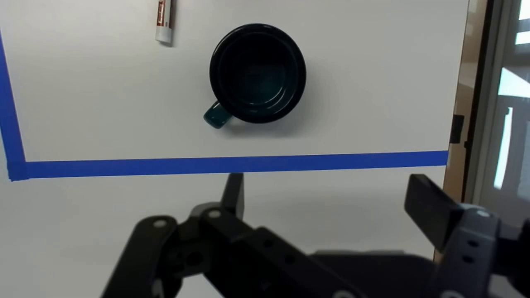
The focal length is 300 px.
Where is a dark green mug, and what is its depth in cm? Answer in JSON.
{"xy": [256, 63], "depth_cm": 39.5}
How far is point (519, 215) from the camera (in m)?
1.09
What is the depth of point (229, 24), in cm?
39.0
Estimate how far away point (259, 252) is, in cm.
8.7
